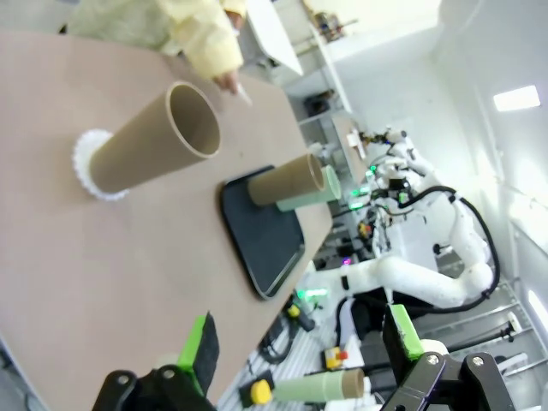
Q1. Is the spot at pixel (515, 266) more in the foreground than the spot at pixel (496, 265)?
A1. No

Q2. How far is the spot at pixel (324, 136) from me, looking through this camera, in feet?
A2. 16.3 ft

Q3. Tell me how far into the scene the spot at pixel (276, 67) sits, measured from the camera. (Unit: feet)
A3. 13.3 ft

